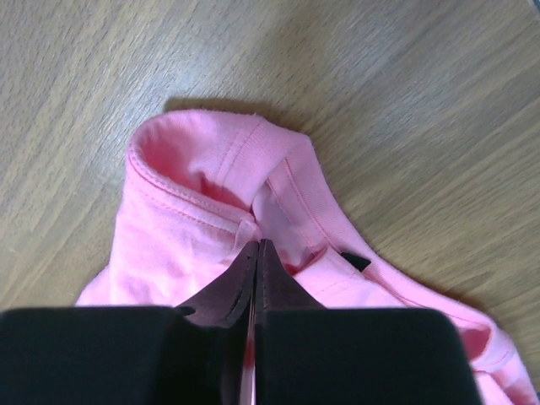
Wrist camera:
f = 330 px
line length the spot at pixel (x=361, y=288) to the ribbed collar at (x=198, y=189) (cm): 9.3
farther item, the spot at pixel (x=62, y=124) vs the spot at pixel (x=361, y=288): spot at pixel (x=361, y=288)
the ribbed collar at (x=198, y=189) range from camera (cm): 14.3
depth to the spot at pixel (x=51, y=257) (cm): 18.1
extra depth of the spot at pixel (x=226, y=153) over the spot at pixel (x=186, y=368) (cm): 8.6
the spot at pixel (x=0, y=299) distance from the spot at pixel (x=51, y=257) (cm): 6.2
